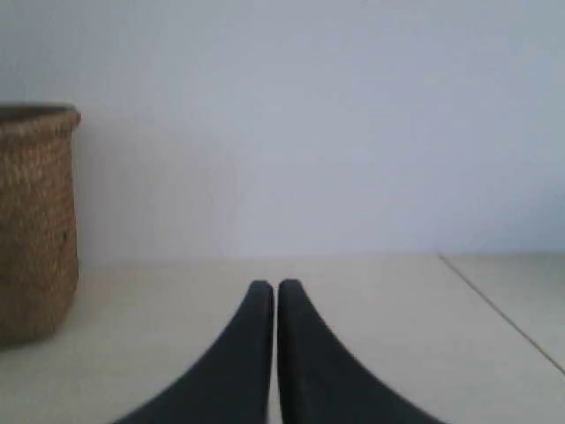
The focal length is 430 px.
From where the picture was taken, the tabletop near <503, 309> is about 57.4 cm away.
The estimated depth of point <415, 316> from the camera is 55.4 cm.
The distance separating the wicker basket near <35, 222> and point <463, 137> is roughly 58.6 cm.
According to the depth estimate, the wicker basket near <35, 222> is 47.3 cm from the camera.
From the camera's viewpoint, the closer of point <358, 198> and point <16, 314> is point <16, 314>.
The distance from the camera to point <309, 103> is 62.7 cm.
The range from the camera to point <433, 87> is 63.4 cm.
